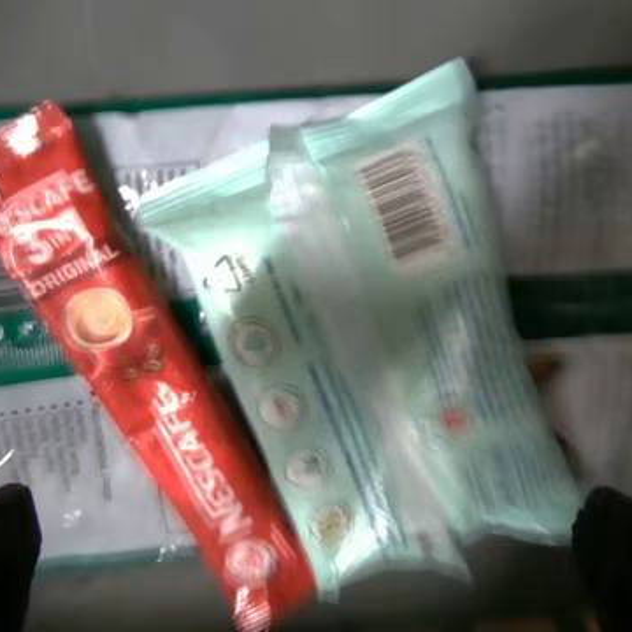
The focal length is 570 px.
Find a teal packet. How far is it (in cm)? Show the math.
Location: (339, 359)
Endpoints: (298, 131), (450, 530)
Size in the image = sqrt((450 - 298)**2 + (530 - 131)**2) = 427 px
True size ~ 12.2 cm
Distance = focal length * true size / size in the image = 570 * 12.2 / 427 = 16.3 cm
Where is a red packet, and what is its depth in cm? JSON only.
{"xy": [20, 183], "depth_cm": 14.8}
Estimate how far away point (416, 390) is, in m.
0.160
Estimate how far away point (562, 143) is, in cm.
15.8
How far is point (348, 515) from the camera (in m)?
0.165
